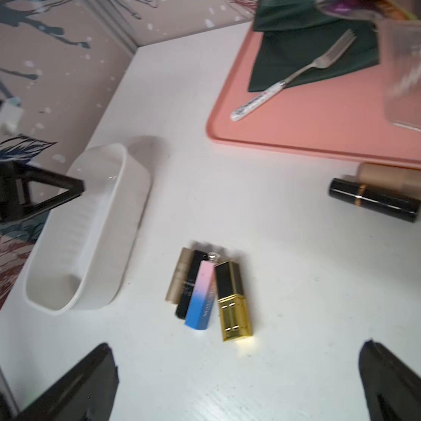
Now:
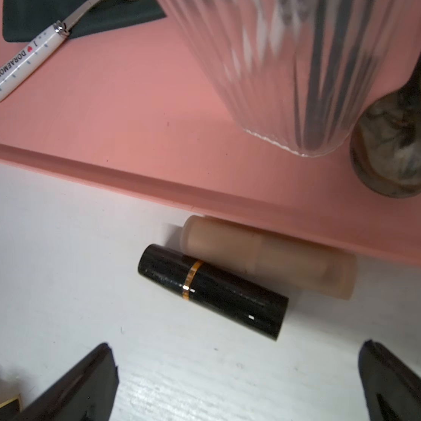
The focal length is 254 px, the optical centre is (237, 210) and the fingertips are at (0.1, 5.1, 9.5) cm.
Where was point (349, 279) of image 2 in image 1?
out of view
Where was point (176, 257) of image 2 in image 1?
[351, 182]
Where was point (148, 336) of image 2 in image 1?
[326, 231]
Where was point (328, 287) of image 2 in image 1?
out of view
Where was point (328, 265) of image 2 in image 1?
out of view
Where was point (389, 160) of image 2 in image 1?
out of view
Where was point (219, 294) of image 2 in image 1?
[378, 198]
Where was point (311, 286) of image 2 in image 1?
out of view
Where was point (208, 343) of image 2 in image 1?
[366, 233]
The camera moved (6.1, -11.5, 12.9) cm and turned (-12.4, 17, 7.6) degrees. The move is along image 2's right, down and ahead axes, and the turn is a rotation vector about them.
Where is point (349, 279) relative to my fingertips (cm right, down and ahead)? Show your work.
Match in image 1: out of view, so can't triangulate
Depth by eye ≈ 11.5 cm
Right of the camera ≈ 5.1 cm
Down from the camera ≈ 2.9 cm
From the fingertips = (right, down, depth) - fingertips = (5.1, 2.9, 11.5) - (0.1, 5.1, 9.5) = (5.0, -2.2, 2.0) cm
Between the fingers? no
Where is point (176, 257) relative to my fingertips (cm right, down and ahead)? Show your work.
Match in image 1: (351, 182)
Lens distortion: small
Corrected for the turn = (351, 182) rotated by (12.4, -17, -7.6) degrees = (264, 119)
Disparity in y = 119 - 257 = -138 px
Pixels from centre = 119 - 210 = -91 px
Depth = (focal length * move down - pixels from centre * move ahead) / disparity = (254 * (-11.5) - (-91) * 12.9) / (-138) = (-2921 - (-1173.9)) / (-138) = -1747.1 / (-138) = 12.7 cm
Right of the camera ≈ -3.1 cm
Down from the camera ≈ 2.2 cm
From the fingertips = (right, down, depth) - fingertips = (-3.1, 2.2, 12.7) - (0.1, 5.1, 9.5) = (-3.2, -2.9, 3.2) cm
Between the fingers? no
